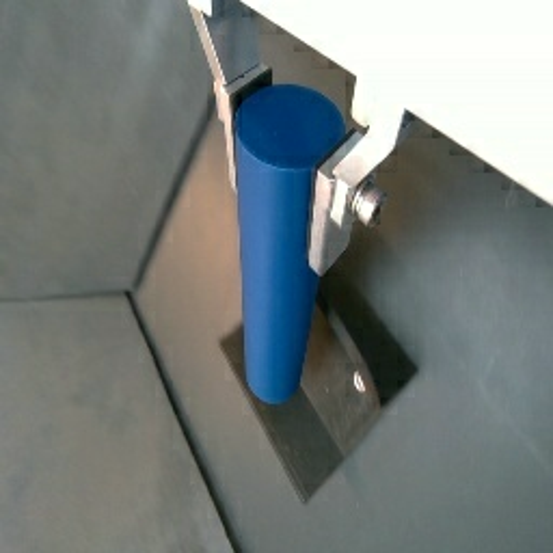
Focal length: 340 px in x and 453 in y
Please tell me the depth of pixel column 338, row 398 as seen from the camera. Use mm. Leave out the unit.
261
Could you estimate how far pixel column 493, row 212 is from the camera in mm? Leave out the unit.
205
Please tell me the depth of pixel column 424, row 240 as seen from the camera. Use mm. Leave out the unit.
228
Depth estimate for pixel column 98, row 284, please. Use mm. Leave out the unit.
433
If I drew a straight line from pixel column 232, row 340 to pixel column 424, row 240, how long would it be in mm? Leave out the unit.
165
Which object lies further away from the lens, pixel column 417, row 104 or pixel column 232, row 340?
pixel column 232, row 340
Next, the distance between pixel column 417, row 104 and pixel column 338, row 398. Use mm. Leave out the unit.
214
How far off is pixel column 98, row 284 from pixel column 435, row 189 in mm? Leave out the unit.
396
